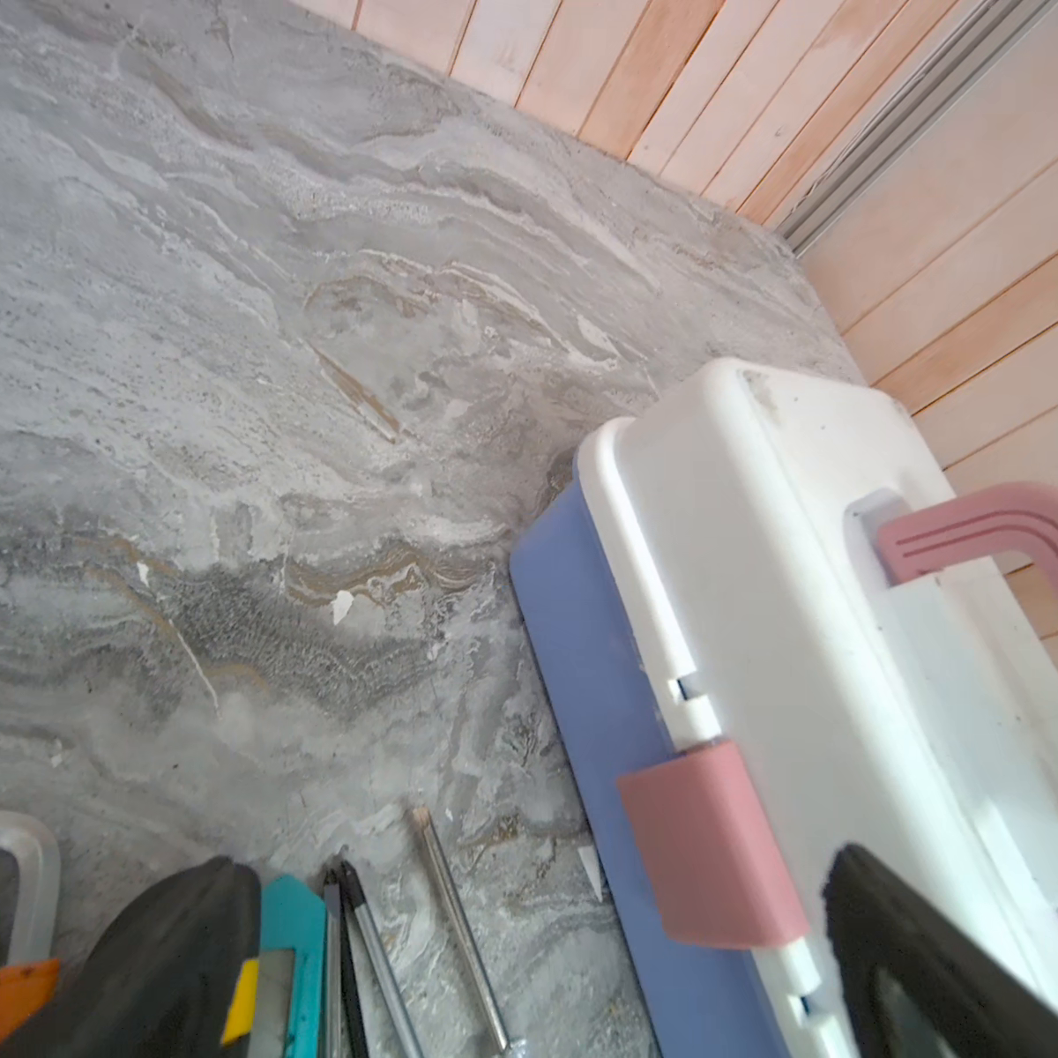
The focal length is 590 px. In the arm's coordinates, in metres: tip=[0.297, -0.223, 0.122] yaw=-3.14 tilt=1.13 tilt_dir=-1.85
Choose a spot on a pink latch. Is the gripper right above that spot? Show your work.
Pink latch: at (704, 843)
Where the gripper would land: (336, 929)
Gap right in the picture ≈ 0.087 m
Gap up in the picture ≈ 0.019 m
Picture right, in the arm's axes = (cos(yaw), sin(yaw)) = (cos(-3.14), sin(-3.14)) = (-1.000, -0.002)
Picture up, in the arm's axes = (-sin(yaw), cos(yaw)) = (0.002, -1.000)
Move = gap right * picture right + gap up * picture up = 0.087 * (-1.000, -0.002) + 0.019 * (0.002, -1.000) = (-0.087, -0.019) m
New position = tip + move = (0.297, -0.223) + (-0.087, -0.019) = (0.210, -0.242) m
Distance to move = sqrt((-0.087)^2 + (-0.019)^2) = 0.089 m
Lined up (within 0.02 m)? 0.089 >= 0.02, so no
